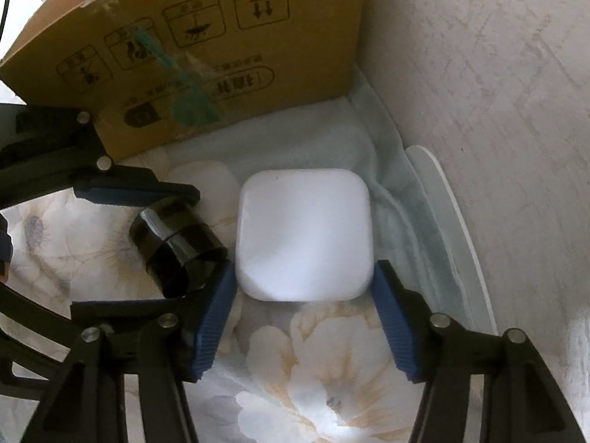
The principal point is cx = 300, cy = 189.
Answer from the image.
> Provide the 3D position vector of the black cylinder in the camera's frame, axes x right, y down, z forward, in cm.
(-4.8, 2.1, 10.3)
